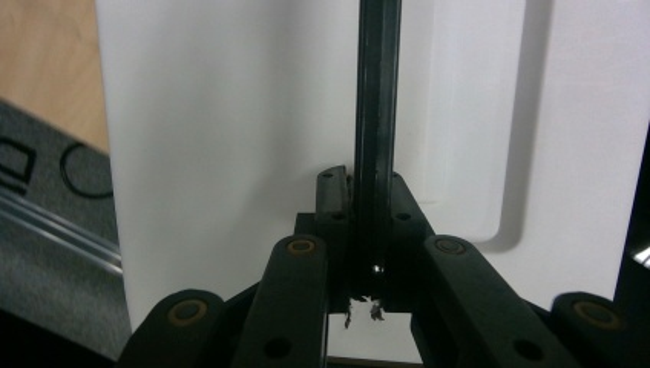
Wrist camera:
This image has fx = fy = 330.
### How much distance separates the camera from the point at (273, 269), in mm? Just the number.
67

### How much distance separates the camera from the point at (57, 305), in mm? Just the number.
1026

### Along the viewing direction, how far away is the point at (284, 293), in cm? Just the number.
6.0

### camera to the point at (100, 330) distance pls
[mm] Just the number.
1051

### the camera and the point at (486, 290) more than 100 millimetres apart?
no

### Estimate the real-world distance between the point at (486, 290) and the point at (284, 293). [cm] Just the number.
3.7

